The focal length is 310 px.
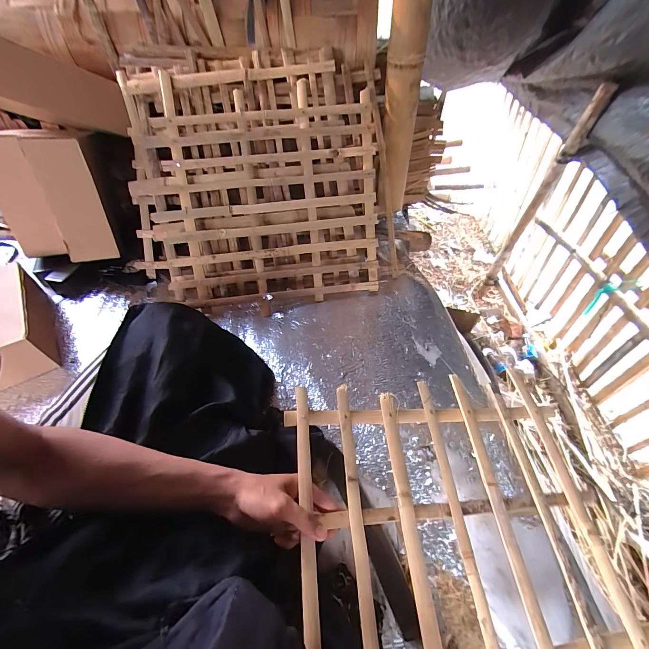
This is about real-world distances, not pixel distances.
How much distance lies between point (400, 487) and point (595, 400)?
1.215 m

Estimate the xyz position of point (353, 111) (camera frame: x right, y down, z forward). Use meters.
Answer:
(0.065, -0.472, 0.689)

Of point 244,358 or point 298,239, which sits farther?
point 298,239

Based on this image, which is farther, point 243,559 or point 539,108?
point 539,108

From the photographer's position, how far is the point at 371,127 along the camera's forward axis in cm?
69.7

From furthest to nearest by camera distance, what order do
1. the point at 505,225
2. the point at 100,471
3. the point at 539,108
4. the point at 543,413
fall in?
the point at 505,225
the point at 539,108
the point at 543,413
the point at 100,471

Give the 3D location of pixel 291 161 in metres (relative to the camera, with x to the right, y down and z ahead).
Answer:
(-0.077, -0.373, 0.711)

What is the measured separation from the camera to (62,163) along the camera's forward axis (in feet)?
2.018

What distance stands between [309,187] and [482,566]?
0.768 metres

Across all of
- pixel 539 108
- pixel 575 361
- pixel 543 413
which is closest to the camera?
pixel 543 413

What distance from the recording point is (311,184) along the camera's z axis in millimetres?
721

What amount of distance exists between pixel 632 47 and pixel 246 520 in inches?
55.16

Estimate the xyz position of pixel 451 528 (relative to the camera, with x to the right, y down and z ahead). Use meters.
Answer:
(0.187, 0.301, 0.457)

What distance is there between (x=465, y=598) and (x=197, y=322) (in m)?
0.588

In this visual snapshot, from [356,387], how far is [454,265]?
1.505m

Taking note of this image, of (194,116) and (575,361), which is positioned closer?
(194,116)

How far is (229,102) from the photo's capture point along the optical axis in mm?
689

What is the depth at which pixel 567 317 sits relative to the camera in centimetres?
132.8

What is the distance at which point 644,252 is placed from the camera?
3.207 ft

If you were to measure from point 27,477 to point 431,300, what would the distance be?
0.745 m

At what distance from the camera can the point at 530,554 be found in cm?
44.3

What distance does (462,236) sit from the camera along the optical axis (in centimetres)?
201.3

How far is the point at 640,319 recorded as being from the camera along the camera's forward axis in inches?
38.77
